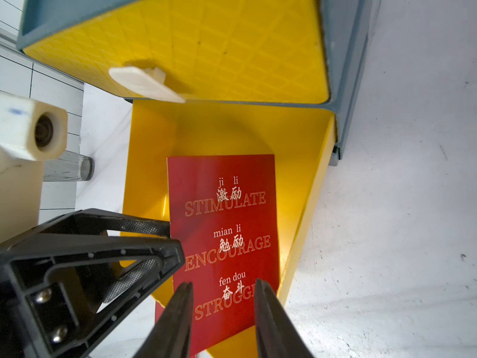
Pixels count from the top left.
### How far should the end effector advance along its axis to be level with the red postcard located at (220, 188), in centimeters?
6.7 centimeters

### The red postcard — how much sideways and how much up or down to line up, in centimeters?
0.2 centimeters to the left and 1.6 centimeters up

